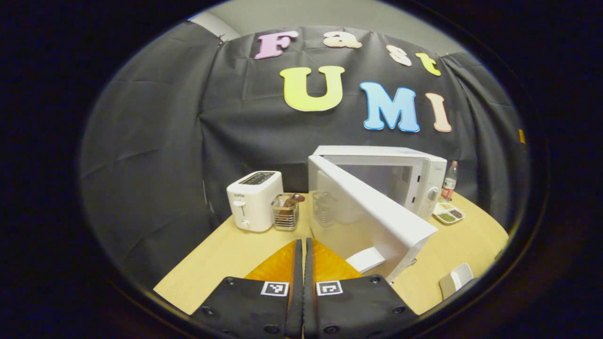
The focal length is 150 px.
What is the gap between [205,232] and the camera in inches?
28.10

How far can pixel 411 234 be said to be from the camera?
0.082 metres

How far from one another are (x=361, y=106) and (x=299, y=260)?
2.698ft

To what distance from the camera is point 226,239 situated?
40.5 centimetres

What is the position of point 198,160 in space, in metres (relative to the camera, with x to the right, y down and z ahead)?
(-0.603, -0.081, 0.721)

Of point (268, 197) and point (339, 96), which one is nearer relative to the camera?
point (268, 197)

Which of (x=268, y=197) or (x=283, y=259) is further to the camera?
(x=268, y=197)

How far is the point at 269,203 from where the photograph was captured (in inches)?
19.05

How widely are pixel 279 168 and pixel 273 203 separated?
33.7 centimetres

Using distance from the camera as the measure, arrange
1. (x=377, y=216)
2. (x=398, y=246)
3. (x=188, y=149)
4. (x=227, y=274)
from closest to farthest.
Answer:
1. (x=398, y=246)
2. (x=377, y=216)
3. (x=227, y=274)
4. (x=188, y=149)

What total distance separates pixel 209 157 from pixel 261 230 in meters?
0.638

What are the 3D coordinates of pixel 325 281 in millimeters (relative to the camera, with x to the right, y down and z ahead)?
(15, 78, 72)

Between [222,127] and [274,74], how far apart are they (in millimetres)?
460

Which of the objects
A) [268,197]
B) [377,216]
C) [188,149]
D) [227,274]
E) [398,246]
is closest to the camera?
[398,246]

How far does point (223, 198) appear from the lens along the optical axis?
2.856ft

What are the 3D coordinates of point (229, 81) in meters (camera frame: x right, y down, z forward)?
(-0.449, -0.634, 0.677)

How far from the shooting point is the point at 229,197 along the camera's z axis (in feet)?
1.466

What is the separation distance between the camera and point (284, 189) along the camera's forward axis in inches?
32.47

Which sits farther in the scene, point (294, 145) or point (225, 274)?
point (294, 145)

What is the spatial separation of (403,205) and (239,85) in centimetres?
104.7

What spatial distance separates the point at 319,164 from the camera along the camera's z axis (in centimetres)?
32.1

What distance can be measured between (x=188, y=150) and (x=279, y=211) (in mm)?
643

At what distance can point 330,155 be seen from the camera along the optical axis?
40.6 cm
